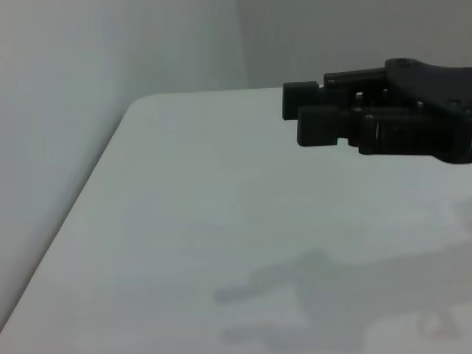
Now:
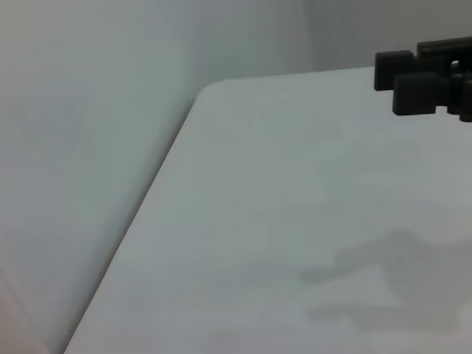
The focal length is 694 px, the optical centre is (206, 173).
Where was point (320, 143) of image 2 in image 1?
[243, 163]
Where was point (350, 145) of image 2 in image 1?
[271, 166]
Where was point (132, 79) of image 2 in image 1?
[56, 95]
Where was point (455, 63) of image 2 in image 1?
[359, 94]
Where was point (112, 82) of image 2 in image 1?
[36, 98]
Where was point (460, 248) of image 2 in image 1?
[369, 269]
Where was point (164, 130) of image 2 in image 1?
[89, 146]
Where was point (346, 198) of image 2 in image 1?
[266, 218]
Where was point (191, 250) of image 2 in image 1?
[111, 269]
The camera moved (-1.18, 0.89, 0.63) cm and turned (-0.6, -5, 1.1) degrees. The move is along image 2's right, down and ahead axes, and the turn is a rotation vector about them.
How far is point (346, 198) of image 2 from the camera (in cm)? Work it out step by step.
Same point in image 1: (266, 218)
Lens distortion: small
Without the rotation = (266, 218) rotated by (0.6, 5, -1.1) degrees = (328, 209)
Parallax in x = 328 - 346 = -18 px
Pixels from centre = 328 - 206 = 122 px
Depth = (focal length * move right - pixels from centre * move ahead) / parallax = (694 * (-1.18) - 122 * 0.63) / (-18) = (-818.92 - 76.86) / (-18) = -895.78 / (-18) = 49.8 cm
